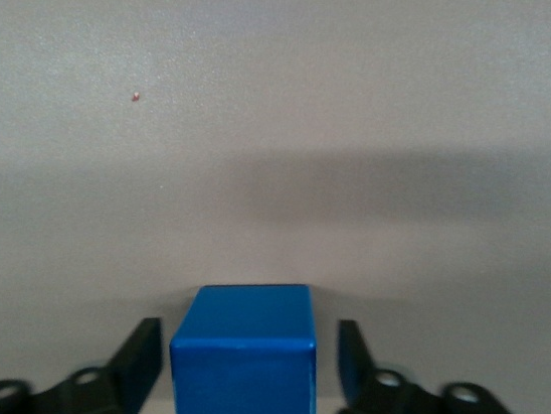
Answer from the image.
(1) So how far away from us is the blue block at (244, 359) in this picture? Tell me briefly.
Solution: Somewhere near 13 centimetres.
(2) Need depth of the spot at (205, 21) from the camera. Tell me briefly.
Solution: 16 centimetres, roughly.
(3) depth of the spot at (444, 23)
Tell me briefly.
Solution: Looks like 15 centimetres.
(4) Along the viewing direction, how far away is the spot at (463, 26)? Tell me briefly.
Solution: Depth: 15 centimetres.
